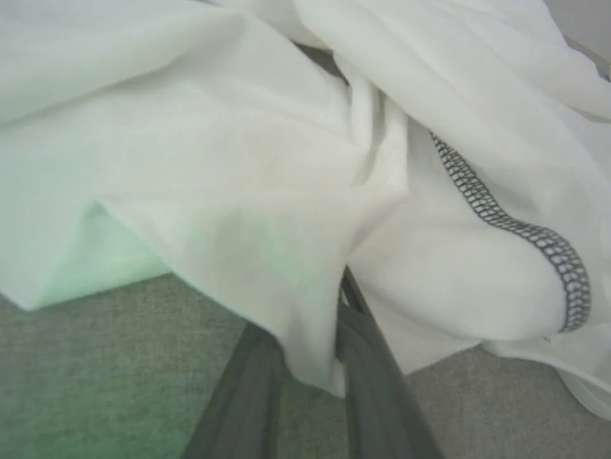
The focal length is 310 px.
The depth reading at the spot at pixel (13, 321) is 7.5 cm.
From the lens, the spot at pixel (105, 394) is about 7.7 cm away.
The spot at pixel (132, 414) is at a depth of 7.7 cm.
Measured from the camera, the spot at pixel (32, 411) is 7.1 cm away.
